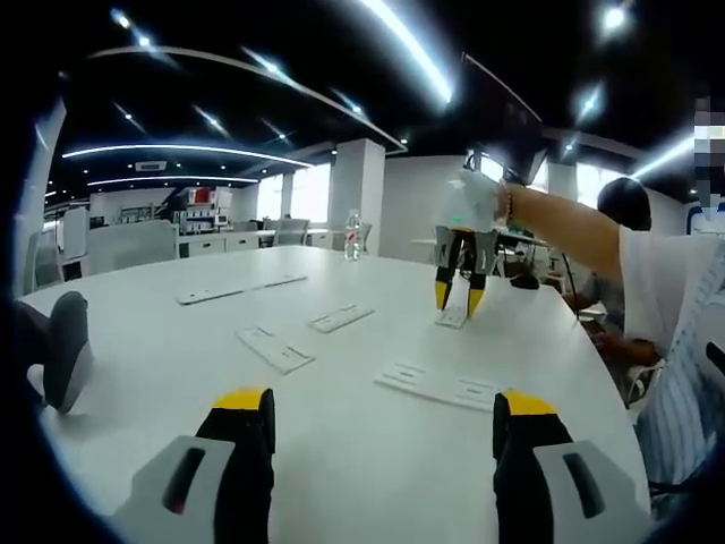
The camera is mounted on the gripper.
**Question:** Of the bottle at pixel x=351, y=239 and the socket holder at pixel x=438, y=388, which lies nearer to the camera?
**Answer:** The socket holder.

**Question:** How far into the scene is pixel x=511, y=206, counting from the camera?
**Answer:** 12.0 inches.

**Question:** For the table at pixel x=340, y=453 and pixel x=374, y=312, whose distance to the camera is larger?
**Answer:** Pixel x=374, y=312.

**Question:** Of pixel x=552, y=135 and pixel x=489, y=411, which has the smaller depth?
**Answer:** Pixel x=489, y=411.

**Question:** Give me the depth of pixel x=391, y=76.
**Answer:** 81.3 inches.

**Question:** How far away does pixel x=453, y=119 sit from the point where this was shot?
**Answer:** 27.7 inches.

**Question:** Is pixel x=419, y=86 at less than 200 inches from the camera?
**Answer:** Yes.

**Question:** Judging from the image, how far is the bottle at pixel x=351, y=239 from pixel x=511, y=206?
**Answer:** 23.7 inches.

